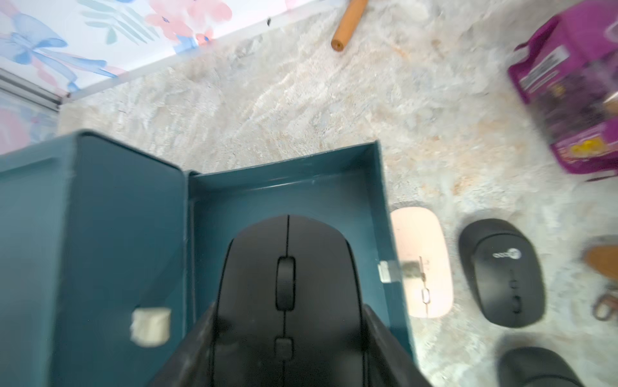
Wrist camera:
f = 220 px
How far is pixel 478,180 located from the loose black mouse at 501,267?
94 mm
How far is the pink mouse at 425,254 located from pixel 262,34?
397 mm
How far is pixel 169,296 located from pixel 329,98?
294 mm
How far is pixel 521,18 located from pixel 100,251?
478 mm
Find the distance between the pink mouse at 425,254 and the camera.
234 mm
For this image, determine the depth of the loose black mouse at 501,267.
211 mm
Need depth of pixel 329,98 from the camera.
320 mm
